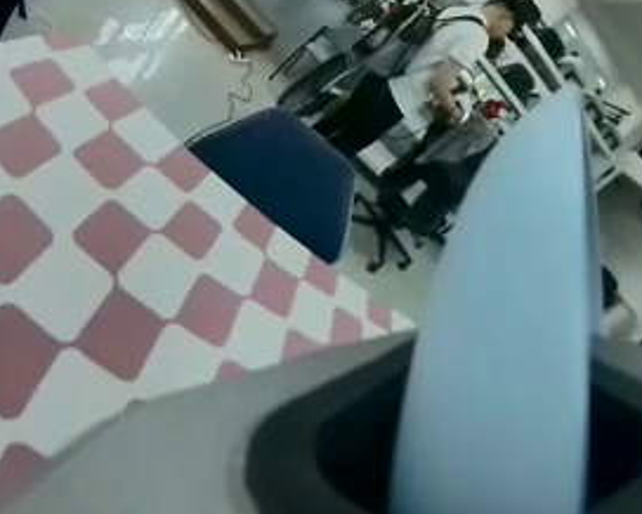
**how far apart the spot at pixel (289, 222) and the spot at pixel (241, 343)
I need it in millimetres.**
391 mm

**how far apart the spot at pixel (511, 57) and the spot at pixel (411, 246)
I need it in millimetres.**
1724 mm

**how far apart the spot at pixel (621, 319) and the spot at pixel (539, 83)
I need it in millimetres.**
3086 mm

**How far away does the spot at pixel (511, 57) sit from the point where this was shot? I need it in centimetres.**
222.3 cm

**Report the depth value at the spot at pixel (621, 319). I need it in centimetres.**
332.0 cm

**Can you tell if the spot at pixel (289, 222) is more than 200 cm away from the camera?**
no

